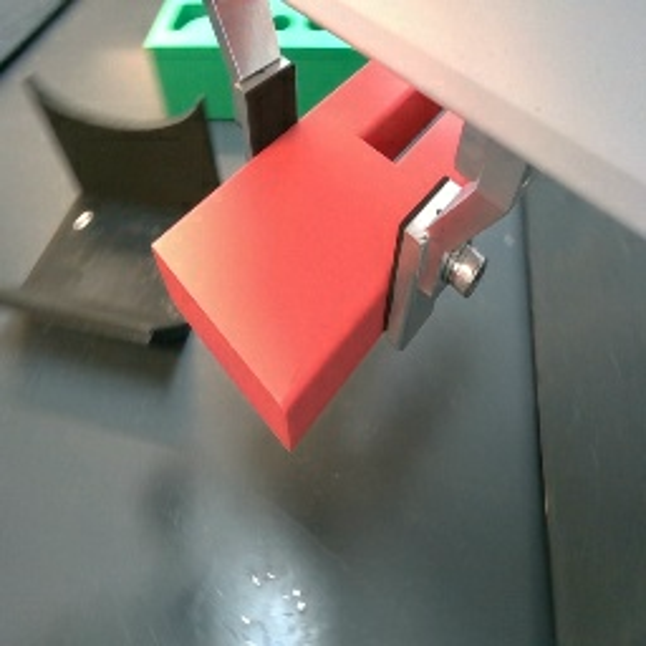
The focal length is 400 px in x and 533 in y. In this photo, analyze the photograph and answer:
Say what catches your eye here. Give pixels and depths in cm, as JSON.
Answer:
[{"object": "fixture", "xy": [122, 160], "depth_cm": 26.8}]

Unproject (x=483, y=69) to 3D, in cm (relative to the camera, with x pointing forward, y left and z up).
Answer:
(6.6, -2.8, 3.2)

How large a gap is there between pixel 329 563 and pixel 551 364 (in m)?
0.14

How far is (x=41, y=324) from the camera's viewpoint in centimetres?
25.5

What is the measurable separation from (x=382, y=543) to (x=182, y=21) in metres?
0.35

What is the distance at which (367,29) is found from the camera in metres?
0.08

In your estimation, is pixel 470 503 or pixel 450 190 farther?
pixel 470 503

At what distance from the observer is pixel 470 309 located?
0.25m

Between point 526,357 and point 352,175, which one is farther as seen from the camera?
point 526,357

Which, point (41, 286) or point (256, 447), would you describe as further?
point (41, 286)

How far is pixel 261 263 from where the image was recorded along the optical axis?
12.8 cm

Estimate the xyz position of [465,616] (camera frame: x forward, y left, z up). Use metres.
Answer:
(0.174, -0.067, -0.099)

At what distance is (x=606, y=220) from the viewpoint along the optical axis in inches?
8.64

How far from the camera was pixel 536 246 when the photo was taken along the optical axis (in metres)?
0.25

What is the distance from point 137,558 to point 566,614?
19.3cm

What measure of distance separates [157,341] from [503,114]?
225 mm

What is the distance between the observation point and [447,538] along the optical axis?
0.620 feet

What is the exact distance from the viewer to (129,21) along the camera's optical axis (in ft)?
1.43
